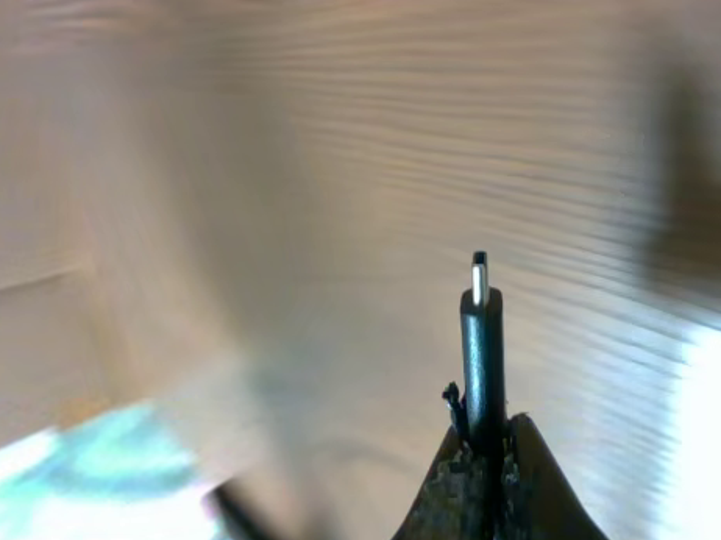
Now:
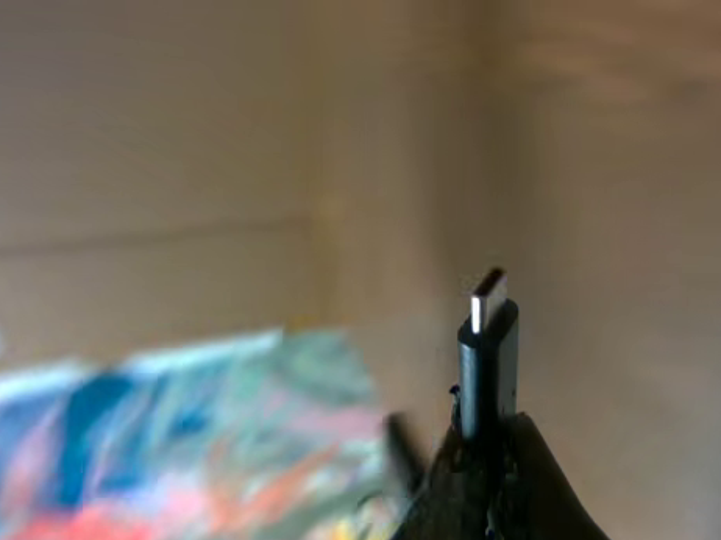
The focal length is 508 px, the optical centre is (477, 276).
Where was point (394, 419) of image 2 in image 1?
[222, 493]
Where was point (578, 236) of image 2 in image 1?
[348, 196]
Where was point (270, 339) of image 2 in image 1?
[43, 441]
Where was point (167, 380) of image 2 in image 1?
out of view
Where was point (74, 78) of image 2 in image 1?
out of view
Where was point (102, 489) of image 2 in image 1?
out of view
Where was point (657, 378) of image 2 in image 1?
hidden
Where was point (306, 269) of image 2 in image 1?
[71, 341]
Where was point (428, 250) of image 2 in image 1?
[197, 274]
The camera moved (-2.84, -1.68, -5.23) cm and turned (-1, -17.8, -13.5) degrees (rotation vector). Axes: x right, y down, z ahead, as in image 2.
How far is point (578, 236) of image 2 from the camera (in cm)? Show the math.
In image 1: (348, 196)
Lens distortion: small
With the camera's turn undone = (348, 196) rotated by (1, 17.8, 13.5) degrees = (530, 180)
Shift in y = 180 - 236 = -56 px
Pixels from centre = 180 - 276 = -96 px
Depth = (focal length × move down - pixels from centre × move ahead) / shift = (508 × (-1.68) - (-96) × (-5.23)) / (-56) = (-853.44 - 502.08) / (-56) = -1355.52 / (-56) = 24.2 cm
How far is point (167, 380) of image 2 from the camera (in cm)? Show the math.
In image 1: out of view, so can't triangulate
Depth ≈ 84.4 cm
